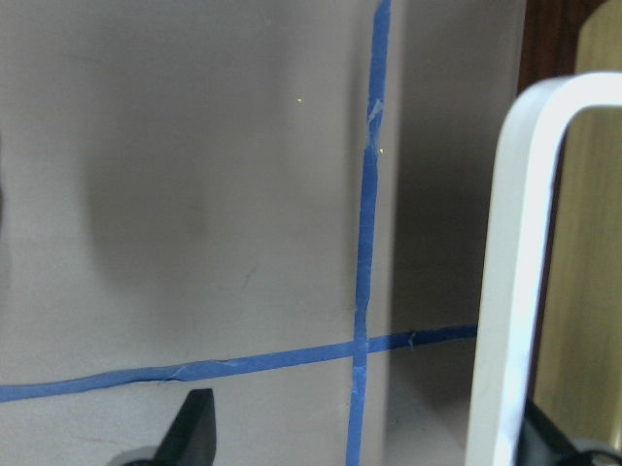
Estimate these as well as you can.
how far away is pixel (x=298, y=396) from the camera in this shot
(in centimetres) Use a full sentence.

The distance from the camera to pixel (x=298, y=396) comes out to 29.3 centimeters.

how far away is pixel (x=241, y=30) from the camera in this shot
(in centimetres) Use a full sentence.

The distance from the camera to pixel (x=241, y=30) comes out to 22.4 centimeters.

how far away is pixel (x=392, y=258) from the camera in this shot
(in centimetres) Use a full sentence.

The distance from the camera to pixel (x=392, y=258) comes out to 29.1 centimeters.

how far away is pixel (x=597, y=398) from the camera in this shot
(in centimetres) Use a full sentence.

The distance from the camera to pixel (x=597, y=398) comes out to 18.1 centimeters.

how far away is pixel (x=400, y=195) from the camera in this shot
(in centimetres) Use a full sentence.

The distance from the camera to pixel (x=400, y=195) comes out to 28.1 centimeters.

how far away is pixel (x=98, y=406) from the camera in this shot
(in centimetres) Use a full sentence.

The distance from the camera to pixel (x=98, y=406) comes out to 24.8 centimeters.

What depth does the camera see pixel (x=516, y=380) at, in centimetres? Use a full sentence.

The camera is separated from pixel (x=516, y=380) by 13.5 centimeters.

